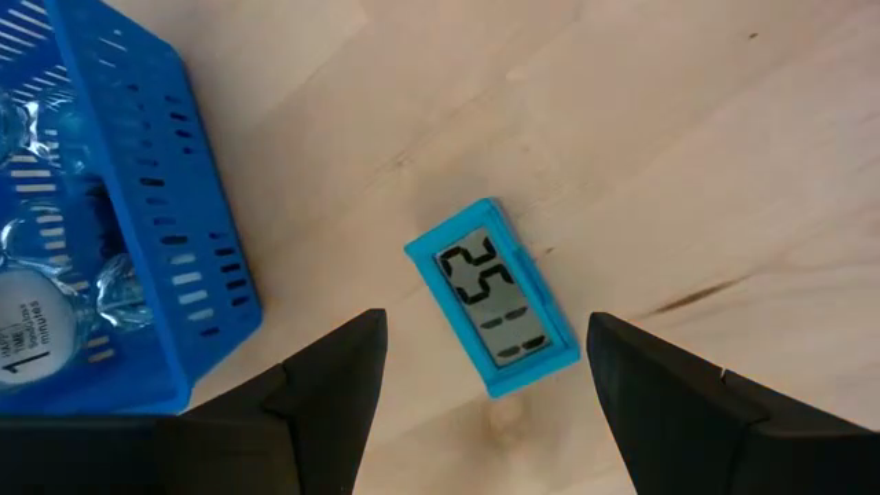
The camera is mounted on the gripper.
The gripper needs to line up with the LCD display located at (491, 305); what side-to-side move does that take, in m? 0.006m to the right
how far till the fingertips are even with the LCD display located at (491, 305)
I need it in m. Approx. 0.042m
